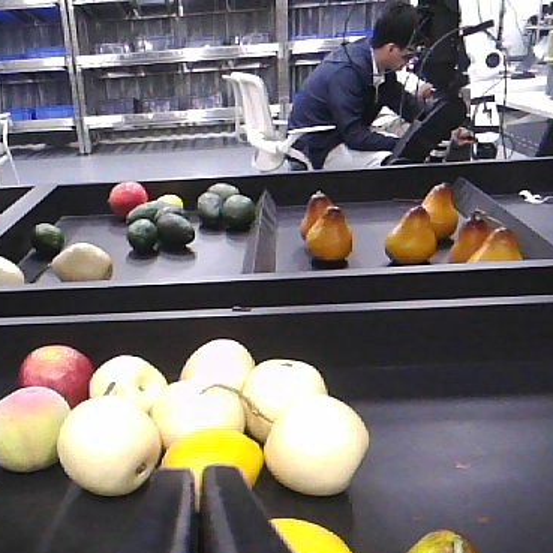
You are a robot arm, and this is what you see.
**Set the gripper width for the pale round fruit seen at (x=316, y=445): how wide is it in cm?**
about 7.1 cm

**Where along the depth axis is the pale round fruit seen at (x=316, y=445), counting from the camera in cm?**
about 57.4 cm

**Estimate the camera's range to the pear seen at (x=409, y=243). (in cm)**
about 112.8 cm

